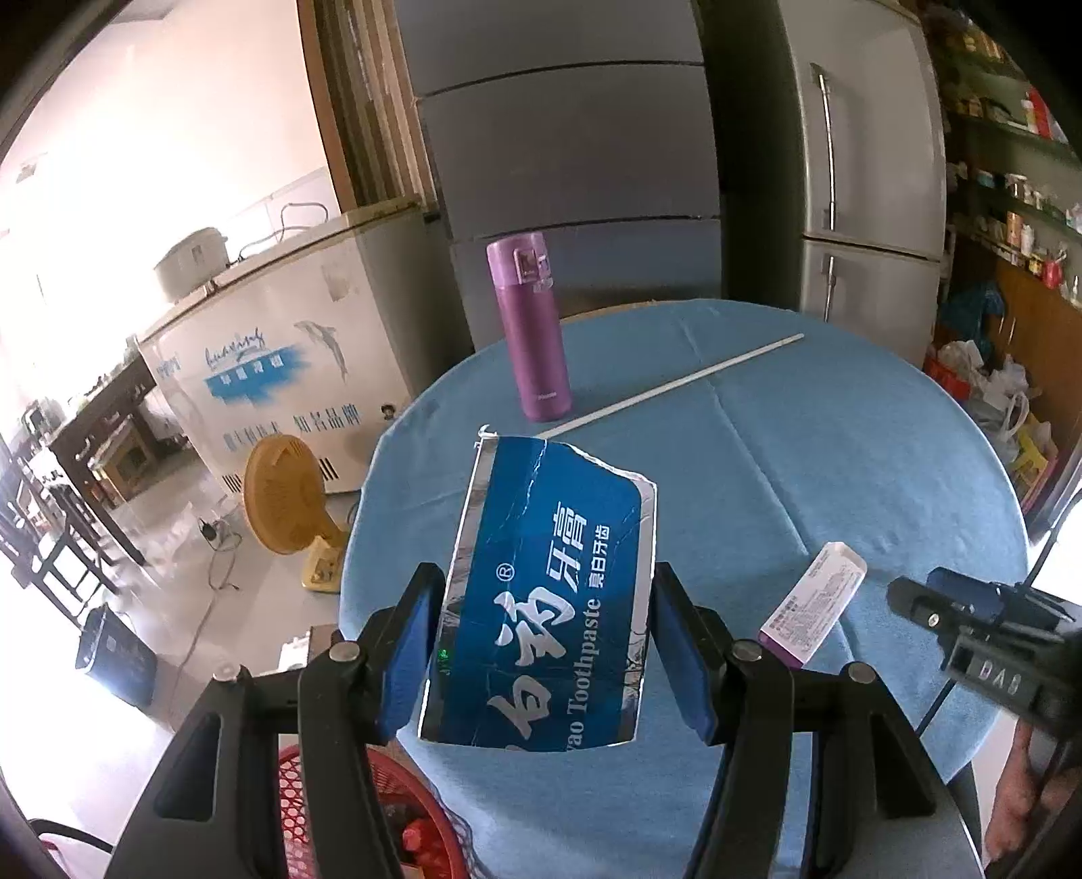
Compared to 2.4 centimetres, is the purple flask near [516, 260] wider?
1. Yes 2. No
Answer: 1
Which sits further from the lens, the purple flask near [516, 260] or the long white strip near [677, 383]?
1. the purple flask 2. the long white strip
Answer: 2
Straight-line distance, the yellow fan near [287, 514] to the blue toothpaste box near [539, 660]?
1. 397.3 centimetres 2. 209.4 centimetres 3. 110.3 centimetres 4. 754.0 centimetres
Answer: 3
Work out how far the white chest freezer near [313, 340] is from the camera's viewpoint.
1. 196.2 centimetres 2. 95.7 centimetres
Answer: 2
